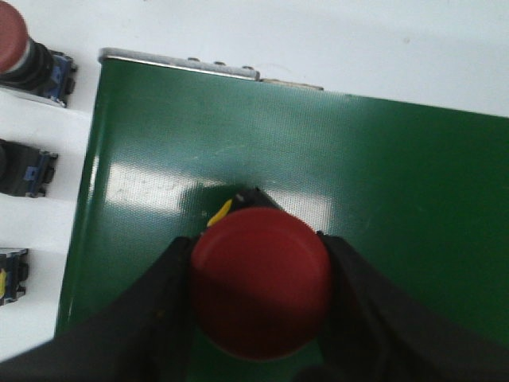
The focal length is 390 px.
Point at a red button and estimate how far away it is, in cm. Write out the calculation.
Pixel: (260, 286)
Opposite edges: (260, 208), (260, 360)
Size in the image = 360 − 208 = 152 px
Actual size ≈ 3.8 cm
Depth = focal length × actual size ÷ size in the image = 390 × 3.8 ÷ 152 = 9.8 cm
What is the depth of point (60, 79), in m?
0.23
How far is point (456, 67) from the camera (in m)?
0.27
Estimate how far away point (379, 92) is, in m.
0.27
